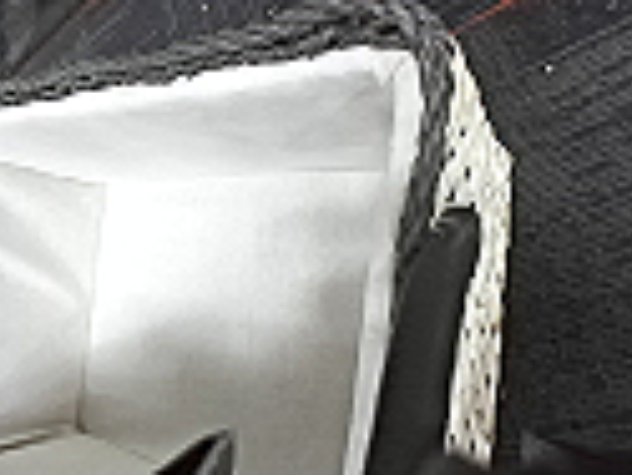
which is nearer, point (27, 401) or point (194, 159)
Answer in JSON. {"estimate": "point (194, 159)"}
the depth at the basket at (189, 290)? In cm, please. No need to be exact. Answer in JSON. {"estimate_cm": 39}
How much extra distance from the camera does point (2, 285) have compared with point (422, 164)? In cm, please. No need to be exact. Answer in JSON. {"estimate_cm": 22}
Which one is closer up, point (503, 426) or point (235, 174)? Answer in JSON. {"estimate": "point (503, 426)"}
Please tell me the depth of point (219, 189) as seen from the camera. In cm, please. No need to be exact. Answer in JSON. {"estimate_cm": 38}
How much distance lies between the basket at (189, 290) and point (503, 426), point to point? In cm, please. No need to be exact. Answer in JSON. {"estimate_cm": 26}
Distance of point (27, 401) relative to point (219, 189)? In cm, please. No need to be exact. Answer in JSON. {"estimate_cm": 26}
